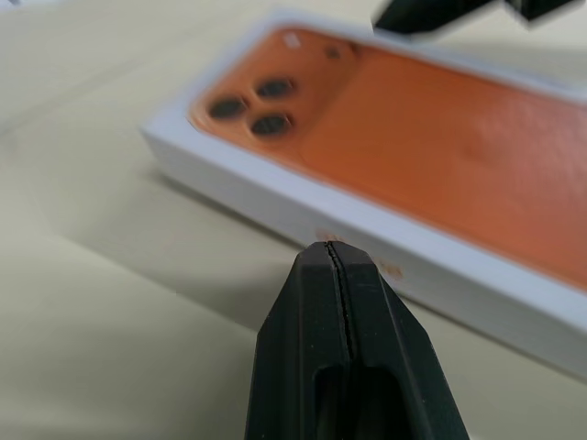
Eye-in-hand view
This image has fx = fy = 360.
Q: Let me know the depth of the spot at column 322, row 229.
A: roughly 11.1 cm
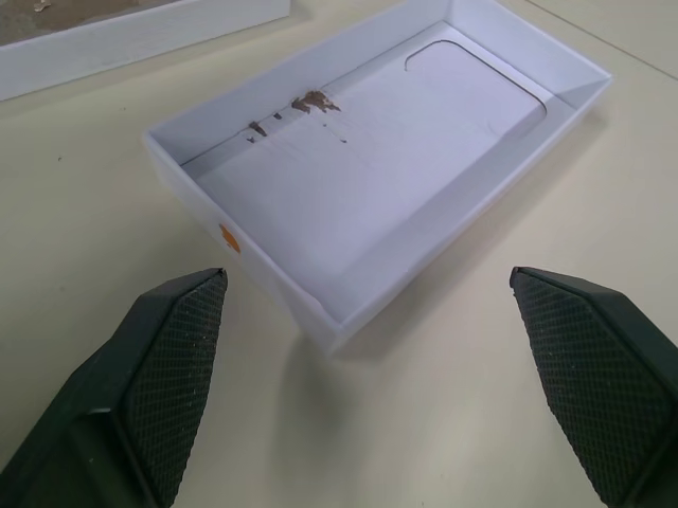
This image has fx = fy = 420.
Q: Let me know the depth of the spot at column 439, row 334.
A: roughly 15.0 cm
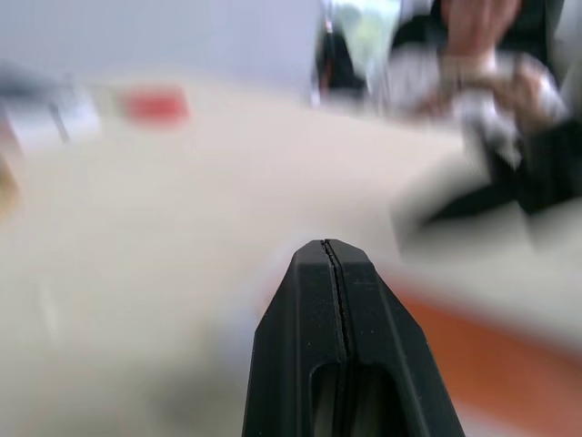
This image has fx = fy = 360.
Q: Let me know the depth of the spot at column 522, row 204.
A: roughly 18.0 cm
